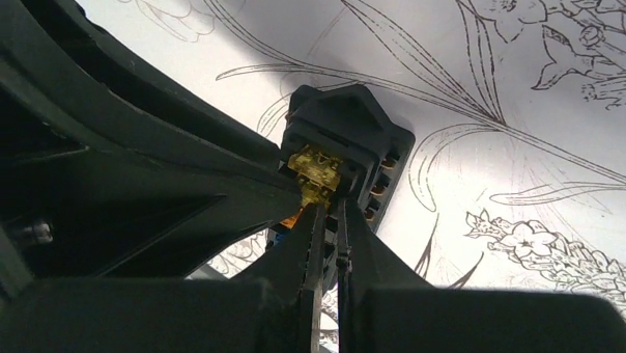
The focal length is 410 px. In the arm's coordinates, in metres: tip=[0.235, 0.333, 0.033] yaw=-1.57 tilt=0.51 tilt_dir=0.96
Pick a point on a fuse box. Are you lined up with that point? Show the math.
Fuse box: pixel (347, 128)
Where the gripper would land: (358, 156)
Gap right in the image ~ 0.002 m
Gap up in the image ~ 0.023 m
Image right, in the arm's axes = (cos(yaw), sin(yaw)) = (cos(-1.57), sin(-1.57)) = (0.001, -1.000)
Image up, in the arm's axes = (-sin(yaw), cos(yaw)) = (1.000, 0.001)
Move = gap right * image right + gap up * image up = 0.002 * (0.001, -1.000) + 0.023 * (1.000, 0.001) = (0.023, -0.002) m
Goal = tip + move = (0.235, 0.333) + (0.023, -0.002) = (0.258, 0.331) m
Distance to move = sqrt(0.023**2 + (-0.002)**2) = 0.023 m
Lined up (within 0.02 m)? 0.023 >= 0.02, so no
